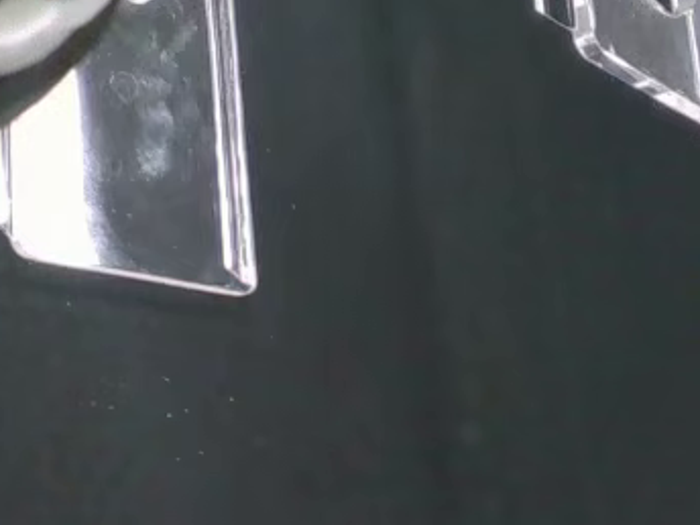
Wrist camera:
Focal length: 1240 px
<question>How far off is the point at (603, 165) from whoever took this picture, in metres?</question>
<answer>Around 0.628 metres.</answer>
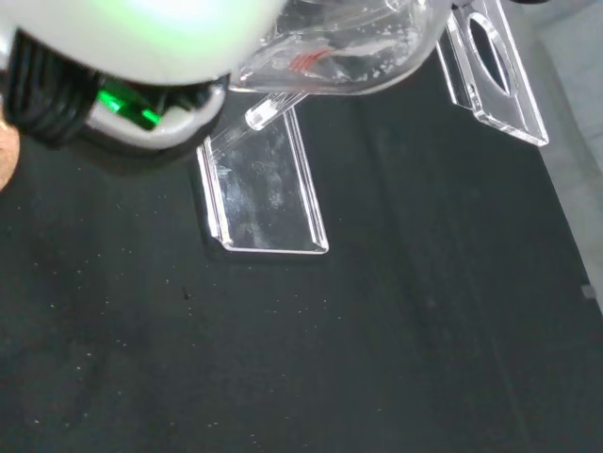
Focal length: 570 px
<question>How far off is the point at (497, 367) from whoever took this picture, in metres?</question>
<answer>Around 0.518 metres.</answer>
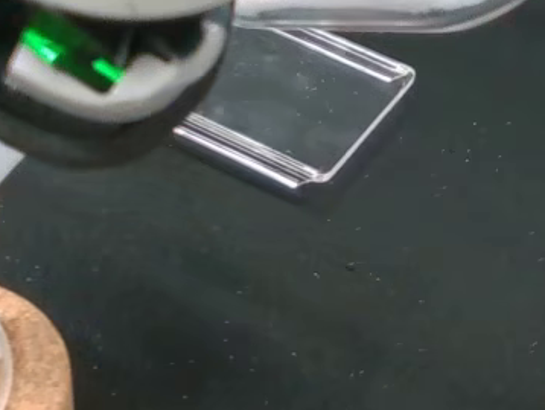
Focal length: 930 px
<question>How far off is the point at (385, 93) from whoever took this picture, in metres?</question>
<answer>Around 0.402 metres.</answer>
